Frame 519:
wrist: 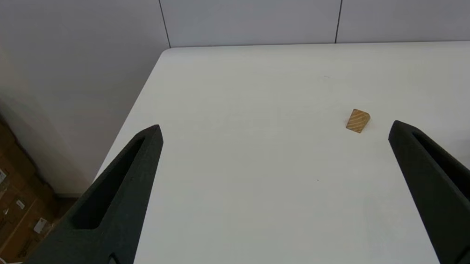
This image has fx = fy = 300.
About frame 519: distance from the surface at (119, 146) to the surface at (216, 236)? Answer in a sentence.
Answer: The straight-line distance between the surface at (119, 146) and the surface at (216, 236) is 0.231 m.
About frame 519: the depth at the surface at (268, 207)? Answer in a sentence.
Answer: The distance between the camera and the surface at (268, 207) comes out to 0.374 m.
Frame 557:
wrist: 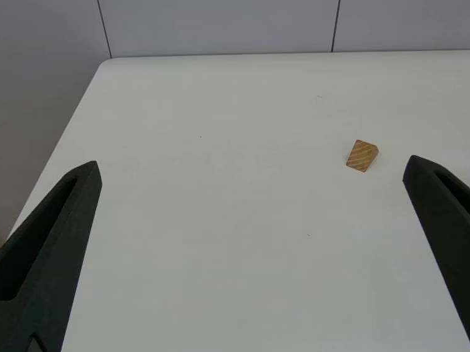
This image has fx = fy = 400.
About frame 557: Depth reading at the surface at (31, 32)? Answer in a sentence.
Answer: The picture puts the surface at (31, 32) at a depth of 0.700 m.
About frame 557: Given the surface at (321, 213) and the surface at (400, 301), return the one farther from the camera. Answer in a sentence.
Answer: Comparing the surface at (321, 213) with the surface at (400, 301), the object at greater depth is the surface at (321, 213).
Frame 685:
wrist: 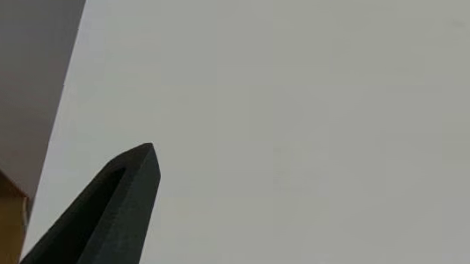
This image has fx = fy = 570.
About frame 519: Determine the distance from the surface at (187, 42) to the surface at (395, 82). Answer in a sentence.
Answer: The surface at (187, 42) and the surface at (395, 82) sit about 0.473 m from each other.
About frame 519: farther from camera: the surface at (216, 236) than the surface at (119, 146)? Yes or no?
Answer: no
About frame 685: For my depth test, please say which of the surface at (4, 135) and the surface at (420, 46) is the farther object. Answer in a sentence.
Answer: Of the surface at (4, 135) and the surface at (420, 46), the one sitting further away is the surface at (4, 135).
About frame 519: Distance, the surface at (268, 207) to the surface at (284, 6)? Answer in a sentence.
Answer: As the crow flies, the surface at (268, 207) to the surface at (284, 6) is 0.477 m.
